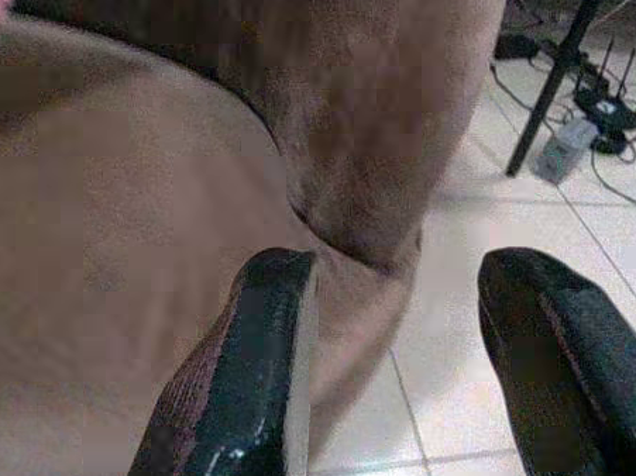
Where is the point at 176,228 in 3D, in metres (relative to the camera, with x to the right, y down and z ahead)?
(-0.112, -0.008, 0.462)

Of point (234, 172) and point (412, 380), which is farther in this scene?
point (412, 380)

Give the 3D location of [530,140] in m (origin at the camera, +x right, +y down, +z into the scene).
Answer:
(0.478, -0.220, 1.250)

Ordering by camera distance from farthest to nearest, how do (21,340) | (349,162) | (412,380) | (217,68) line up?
(412,380)
(217,68)
(349,162)
(21,340)

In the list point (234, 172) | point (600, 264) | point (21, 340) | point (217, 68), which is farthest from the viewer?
point (600, 264)

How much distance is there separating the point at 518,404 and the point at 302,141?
1.368 ft

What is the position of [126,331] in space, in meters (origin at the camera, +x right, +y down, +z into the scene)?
(-0.128, 0.063, 0.394)

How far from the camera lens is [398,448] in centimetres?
78.6

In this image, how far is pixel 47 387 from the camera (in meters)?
0.362

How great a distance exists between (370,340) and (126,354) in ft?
0.642

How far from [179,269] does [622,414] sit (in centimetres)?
40.2

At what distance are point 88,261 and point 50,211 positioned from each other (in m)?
0.054

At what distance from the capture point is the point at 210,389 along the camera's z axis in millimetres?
64

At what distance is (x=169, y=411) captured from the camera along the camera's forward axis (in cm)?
6.5

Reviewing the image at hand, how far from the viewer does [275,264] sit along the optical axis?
0.087 m

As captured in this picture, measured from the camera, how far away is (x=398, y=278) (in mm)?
531

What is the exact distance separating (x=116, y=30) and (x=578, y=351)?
706 millimetres

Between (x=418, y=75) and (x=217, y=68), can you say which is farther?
(x=217, y=68)

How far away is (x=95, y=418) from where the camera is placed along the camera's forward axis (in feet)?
1.190

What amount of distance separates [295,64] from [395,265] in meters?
0.203

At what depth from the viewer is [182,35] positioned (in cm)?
65.2

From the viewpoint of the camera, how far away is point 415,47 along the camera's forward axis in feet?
1.306
